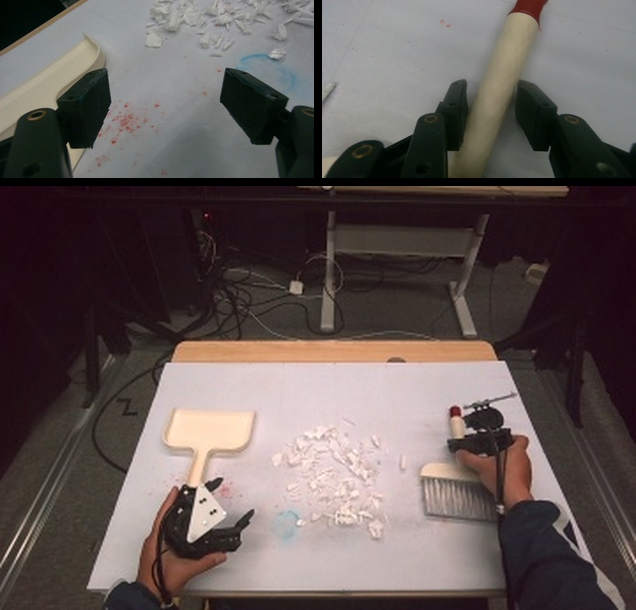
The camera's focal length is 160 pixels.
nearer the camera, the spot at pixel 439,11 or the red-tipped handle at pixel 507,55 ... The red-tipped handle at pixel 507,55
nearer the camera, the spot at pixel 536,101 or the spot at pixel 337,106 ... The spot at pixel 536,101
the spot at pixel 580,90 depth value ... 11 centimetres
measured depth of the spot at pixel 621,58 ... 12 centimetres
